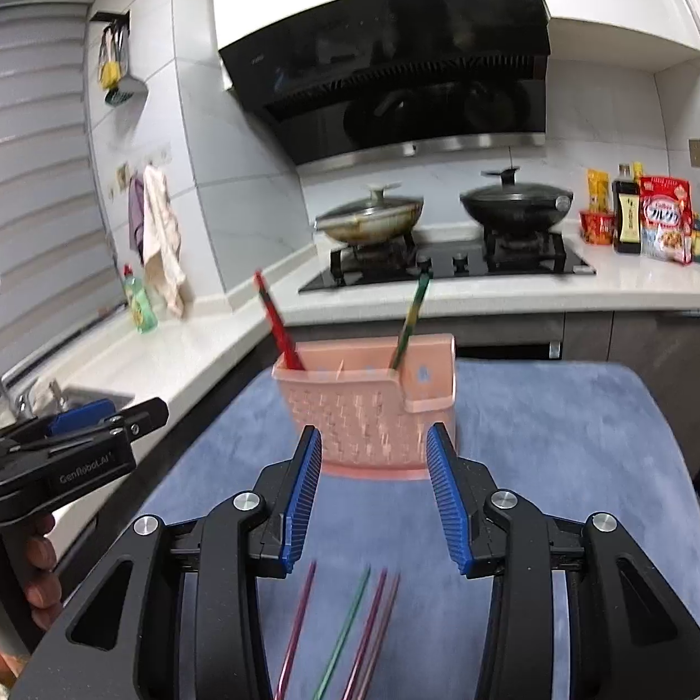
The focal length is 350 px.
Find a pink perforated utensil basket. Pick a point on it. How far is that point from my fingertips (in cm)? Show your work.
Where the fingertips would meet: at (376, 445), depth ≈ 12.9 cm
Pink perforated utensil basket: at (372, 414), depth ≈ 34.5 cm
Ahead = object depth - fingertip depth = 34.5 - 12.9 = 21.6 cm
Right of the fingertips ≈ -0.2 cm
Down from the fingertips ≈ 2.8 cm
Straight-line distance = sqrt(ahead^2 + right^2 + down^2) = sqrt(21.6^2 + (-0.2)^2 + 2.8^2) = 21.8 cm
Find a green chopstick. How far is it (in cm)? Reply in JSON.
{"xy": [360, 593], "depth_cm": 25.9}
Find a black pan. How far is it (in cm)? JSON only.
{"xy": [508, 208], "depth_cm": 74.3}
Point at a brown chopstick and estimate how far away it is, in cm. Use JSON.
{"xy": [307, 583], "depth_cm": 27.4}
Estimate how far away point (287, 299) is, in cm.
87.9
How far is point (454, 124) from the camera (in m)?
0.907
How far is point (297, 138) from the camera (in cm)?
101.2
